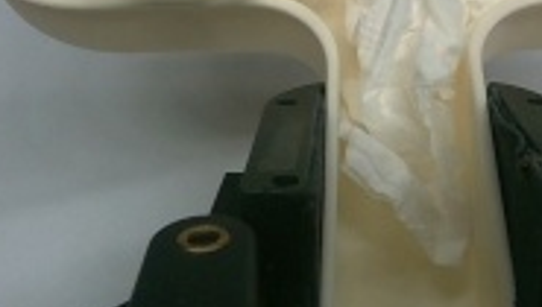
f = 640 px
Question: From the camera's viewpoint, is the point at [484, 287] closer in than the point at [194, 203]? (Y/N)
Answer: Y

Question: From the camera's viewpoint, is the point at [133, 258] closer in than the point at [440, 100]? (Y/N)
Answer: N

Question: From the camera's viewpoint, is the point at [350, 188] closer in than the point at [65, 241]? (Y/N)
Answer: Y

Question: distance camera the point at [215, 168]
No need to be exact.
Answer: about 20 centimetres

Question: how far between the point at [484, 287] and the point at [65, 241]
No need to be exact.
Answer: about 14 centimetres

